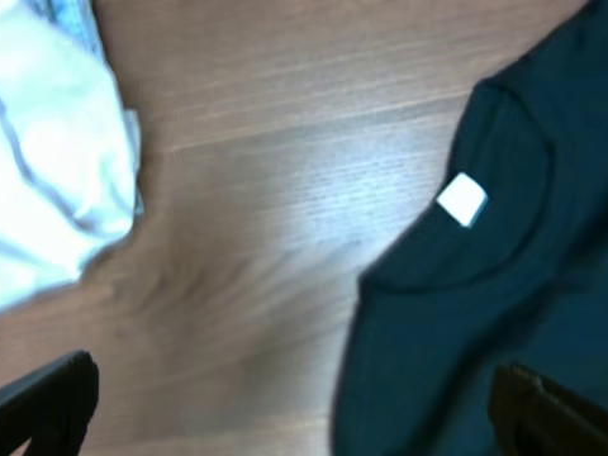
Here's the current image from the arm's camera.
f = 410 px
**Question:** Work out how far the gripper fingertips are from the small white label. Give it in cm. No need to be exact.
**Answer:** 25 cm

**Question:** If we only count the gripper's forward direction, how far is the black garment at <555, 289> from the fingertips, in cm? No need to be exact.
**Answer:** 19 cm

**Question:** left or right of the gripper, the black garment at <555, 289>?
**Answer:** right

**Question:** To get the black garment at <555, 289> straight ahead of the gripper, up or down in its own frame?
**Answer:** down

